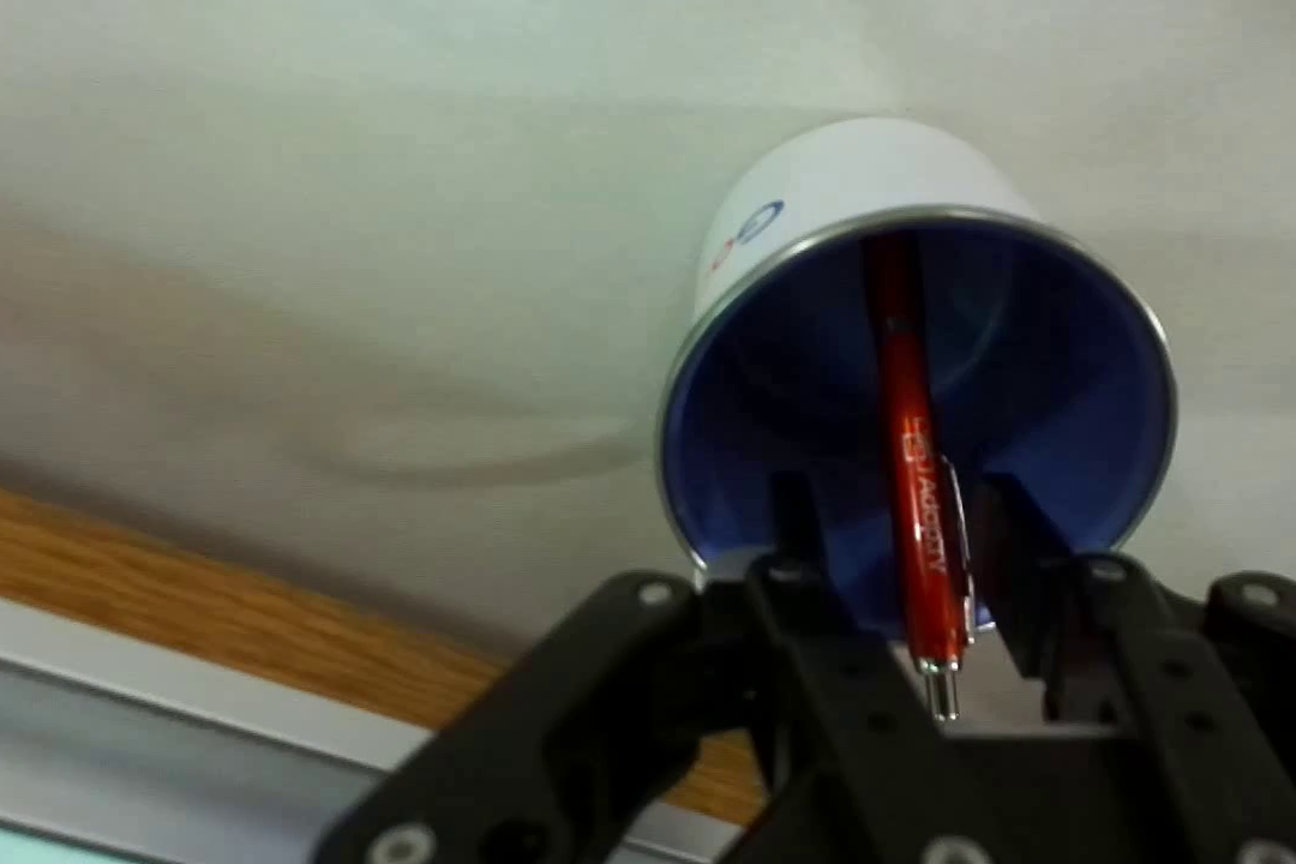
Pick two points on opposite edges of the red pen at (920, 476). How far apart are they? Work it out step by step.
Actual size ≈ 1.1 cm
Edges: (889, 481), (946, 473)
Size in the image = sqrt((946 - 889)^2 + (481 - 473)^2) = 58 px
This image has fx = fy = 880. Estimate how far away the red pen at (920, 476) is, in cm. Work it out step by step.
Depth = focal length * actual size / size in the image = 880 * 1.1 / 58 = 16.7 cm
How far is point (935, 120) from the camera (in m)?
0.213
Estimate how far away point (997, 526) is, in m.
0.153
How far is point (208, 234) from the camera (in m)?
0.226
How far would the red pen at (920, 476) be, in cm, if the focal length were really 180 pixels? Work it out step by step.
Depth = focal length * actual size / size in the image = 180 * 1.1 / 58 = 3.4 cm
